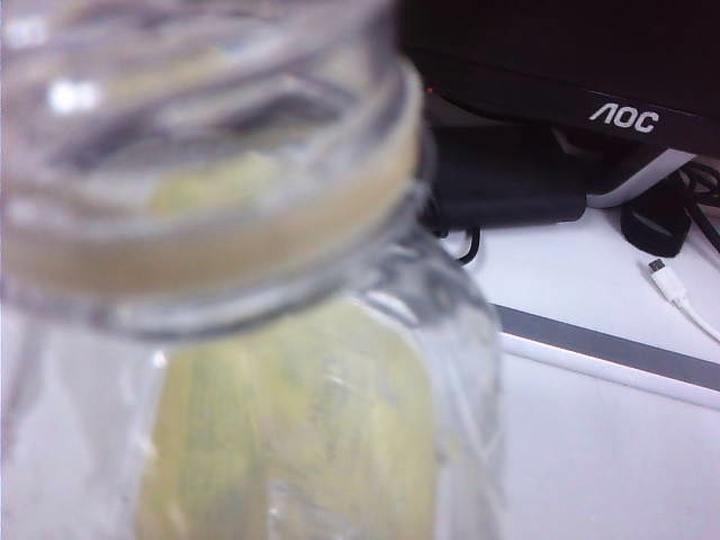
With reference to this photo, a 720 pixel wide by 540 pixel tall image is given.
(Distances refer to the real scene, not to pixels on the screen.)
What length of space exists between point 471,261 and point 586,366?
0.063 meters

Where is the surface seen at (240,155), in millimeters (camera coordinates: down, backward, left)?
(-57, -258, 64)

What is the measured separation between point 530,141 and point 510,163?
22mm

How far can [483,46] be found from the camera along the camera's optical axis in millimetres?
201

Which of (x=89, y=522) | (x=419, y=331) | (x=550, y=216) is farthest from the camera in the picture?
(x=550, y=216)

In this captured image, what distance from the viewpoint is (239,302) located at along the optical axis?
213 mm

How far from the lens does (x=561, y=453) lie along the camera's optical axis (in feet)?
0.572

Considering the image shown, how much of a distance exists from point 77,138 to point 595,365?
25.6 cm

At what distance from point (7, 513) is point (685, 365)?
9.74 inches

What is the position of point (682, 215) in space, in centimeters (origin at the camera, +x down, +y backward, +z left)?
(-2.7, -26.4, -16.2)

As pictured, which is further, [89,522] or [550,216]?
[550,216]

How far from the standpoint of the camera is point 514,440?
175 millimetres

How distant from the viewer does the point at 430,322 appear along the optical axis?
203 mm

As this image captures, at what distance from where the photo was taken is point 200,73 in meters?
0.266

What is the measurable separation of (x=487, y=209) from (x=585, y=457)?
0.369 ft

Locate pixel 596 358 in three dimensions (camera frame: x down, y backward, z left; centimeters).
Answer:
(3.6, -20.4, -9.2)

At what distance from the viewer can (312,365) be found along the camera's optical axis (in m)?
0.189

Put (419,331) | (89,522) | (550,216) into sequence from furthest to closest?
(550,216) → (419,331) → (89,522)

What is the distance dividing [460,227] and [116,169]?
16.5 cm

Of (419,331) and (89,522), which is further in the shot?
(419,331)

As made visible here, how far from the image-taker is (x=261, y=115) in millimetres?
266

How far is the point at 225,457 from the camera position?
163mm

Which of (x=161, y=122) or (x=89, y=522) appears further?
(x=161, y=122)
